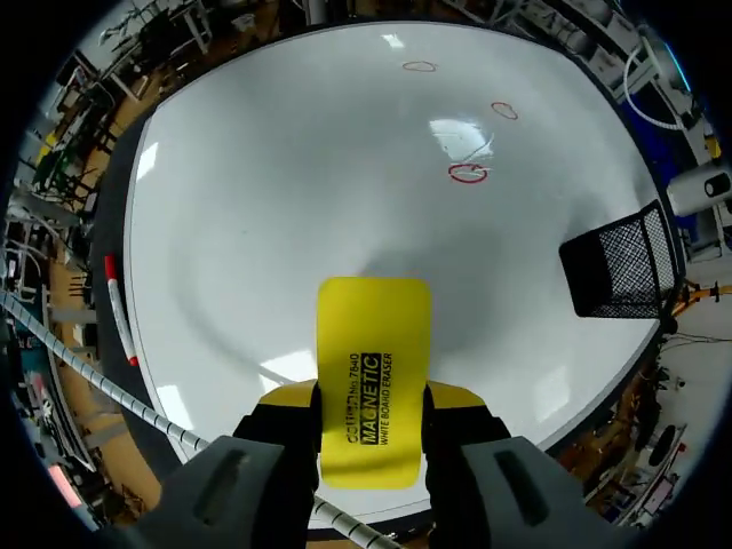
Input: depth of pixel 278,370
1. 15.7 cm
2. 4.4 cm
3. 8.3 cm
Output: 1
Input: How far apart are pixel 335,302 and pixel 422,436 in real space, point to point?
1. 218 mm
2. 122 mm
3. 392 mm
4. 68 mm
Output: 4
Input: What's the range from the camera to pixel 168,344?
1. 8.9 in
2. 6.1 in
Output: 2
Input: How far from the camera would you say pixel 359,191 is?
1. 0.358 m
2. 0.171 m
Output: 2
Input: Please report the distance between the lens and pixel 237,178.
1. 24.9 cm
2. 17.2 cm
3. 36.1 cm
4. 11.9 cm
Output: 2
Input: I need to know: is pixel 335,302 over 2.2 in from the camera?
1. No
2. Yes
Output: 2
